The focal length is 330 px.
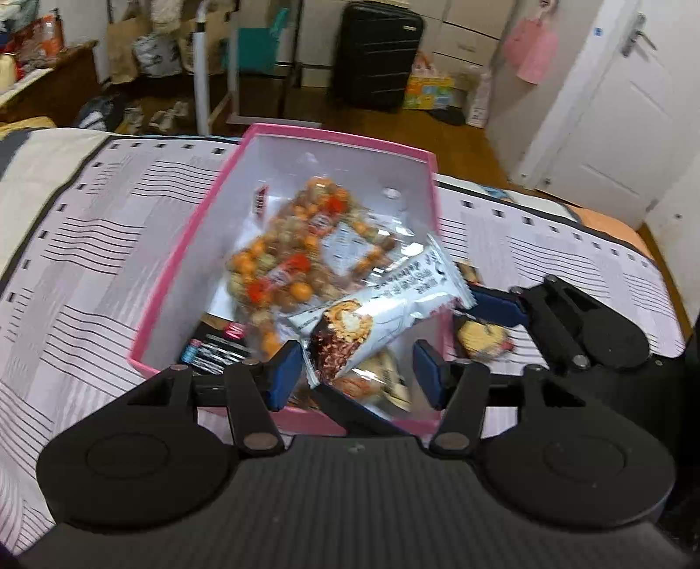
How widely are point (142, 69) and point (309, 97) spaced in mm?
848

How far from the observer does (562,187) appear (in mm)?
1295

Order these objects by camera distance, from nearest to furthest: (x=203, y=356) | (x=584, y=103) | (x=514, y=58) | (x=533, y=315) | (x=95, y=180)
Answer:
(x=533, y=315) < (x=203, y=356) < (x=95, y=180) < (x=584, y=103) < (x=514, y=58)

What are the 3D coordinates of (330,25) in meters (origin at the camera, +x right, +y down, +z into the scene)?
(-0.112, -1.135, 1.201)

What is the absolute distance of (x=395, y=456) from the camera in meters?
0.056

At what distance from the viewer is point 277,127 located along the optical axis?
0.329 m

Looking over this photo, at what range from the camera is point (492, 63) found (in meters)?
1.397

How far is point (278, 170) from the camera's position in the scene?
0.374m

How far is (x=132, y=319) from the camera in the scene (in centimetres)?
26.9

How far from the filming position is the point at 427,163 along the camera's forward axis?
338 mm

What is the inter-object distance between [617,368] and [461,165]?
4.505 ft

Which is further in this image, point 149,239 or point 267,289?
point 149,239

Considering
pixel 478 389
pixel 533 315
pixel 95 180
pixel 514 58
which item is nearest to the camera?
pixel 478 389

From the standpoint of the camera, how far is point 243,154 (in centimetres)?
31.1

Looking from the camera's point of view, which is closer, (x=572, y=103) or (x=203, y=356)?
(x=203, y=356)

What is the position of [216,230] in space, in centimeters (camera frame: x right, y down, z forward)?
(-13.1, -3.7, 28.8)

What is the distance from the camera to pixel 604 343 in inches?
4.46

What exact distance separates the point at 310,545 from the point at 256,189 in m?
0.384

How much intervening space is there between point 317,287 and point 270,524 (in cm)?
21.3

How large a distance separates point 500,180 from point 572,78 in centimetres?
58.8

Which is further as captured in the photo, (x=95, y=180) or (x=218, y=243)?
(x=95, y=180)

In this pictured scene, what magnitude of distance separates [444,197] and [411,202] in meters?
0.109

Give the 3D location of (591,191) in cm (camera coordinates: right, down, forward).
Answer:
(117.8, -38.9, 127.7)
